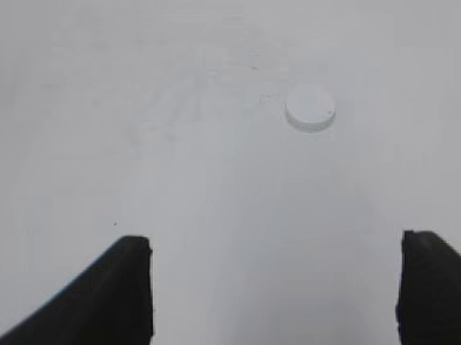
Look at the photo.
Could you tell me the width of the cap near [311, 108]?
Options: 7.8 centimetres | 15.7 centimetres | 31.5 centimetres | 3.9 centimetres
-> 3.9 centimetres
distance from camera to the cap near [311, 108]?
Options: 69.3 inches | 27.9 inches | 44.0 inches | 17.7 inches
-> 17.7 inches
